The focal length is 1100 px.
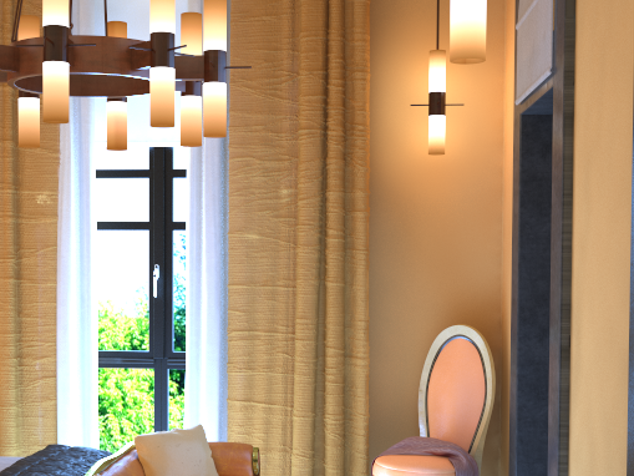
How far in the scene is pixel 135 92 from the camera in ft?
14.5

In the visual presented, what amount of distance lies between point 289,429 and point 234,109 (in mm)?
1737

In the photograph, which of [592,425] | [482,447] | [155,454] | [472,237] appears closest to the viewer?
[592,425]

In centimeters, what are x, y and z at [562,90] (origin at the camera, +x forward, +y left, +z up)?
(416, -90, 54)

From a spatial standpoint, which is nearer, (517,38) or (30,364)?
(517,38)

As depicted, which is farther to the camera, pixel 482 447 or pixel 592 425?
pixel 482 447

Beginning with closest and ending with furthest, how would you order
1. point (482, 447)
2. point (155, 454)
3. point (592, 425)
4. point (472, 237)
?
point (592, 425)
point (155, 454)
point (482, 447)
point (472, 237)

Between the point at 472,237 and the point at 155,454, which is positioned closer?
the point at 155,454

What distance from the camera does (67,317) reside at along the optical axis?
5910 millimetres

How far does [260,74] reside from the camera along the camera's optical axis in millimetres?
5909

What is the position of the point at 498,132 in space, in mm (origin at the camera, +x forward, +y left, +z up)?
(6015, -966, 558)

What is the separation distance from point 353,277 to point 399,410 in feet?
2.58

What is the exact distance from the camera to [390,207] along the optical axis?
6.03 meters

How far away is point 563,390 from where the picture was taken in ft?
13.5

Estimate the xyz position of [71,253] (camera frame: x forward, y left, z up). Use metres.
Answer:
(5.93, 1.33, -0.08)

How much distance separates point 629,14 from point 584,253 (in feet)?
2.97

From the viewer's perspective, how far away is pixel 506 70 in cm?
599

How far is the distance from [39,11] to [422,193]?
7.51 ft

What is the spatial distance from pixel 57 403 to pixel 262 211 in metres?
1.53

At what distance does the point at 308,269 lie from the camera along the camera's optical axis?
5809 millimetres

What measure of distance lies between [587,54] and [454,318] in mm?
2346

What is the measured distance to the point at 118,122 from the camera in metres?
4.62

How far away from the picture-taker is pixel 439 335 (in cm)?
589
